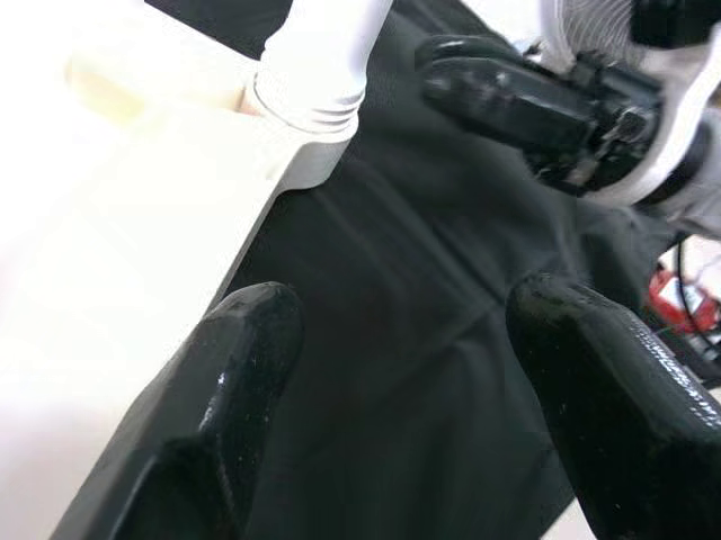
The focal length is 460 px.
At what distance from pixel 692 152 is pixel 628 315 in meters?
0.15

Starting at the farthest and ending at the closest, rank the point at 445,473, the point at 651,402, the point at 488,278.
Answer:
the point at 488,278 > the point at 445,473 > the point at 651,402

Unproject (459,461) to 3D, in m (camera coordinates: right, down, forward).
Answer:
(0.035, 0.072, 0.172)

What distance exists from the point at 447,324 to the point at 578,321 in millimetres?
136

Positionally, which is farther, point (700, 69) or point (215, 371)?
point (700, 69)

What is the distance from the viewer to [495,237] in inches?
10.26

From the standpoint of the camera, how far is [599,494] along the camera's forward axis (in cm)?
6.5

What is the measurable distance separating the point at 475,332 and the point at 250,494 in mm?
163

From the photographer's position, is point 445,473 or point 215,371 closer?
point 215,371

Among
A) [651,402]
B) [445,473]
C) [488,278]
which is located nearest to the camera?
[651,402]

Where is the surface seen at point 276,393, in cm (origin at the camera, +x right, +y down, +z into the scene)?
(-1.6, 2.2, 8.1)

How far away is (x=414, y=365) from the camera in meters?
0.19

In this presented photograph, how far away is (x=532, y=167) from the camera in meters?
0.21

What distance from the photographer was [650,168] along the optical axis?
181mm

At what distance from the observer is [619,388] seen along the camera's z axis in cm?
6.3

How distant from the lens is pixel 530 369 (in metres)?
0.09

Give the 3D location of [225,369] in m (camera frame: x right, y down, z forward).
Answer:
(-0.019, 0.014, 0.063)

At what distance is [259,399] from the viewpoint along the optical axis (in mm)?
70

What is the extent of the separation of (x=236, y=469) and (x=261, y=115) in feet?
0.51

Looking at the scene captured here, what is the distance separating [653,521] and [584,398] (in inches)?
0.67

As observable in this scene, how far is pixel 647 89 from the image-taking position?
0.18 m

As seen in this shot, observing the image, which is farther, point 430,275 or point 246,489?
point 430,275

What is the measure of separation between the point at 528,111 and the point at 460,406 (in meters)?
0.12
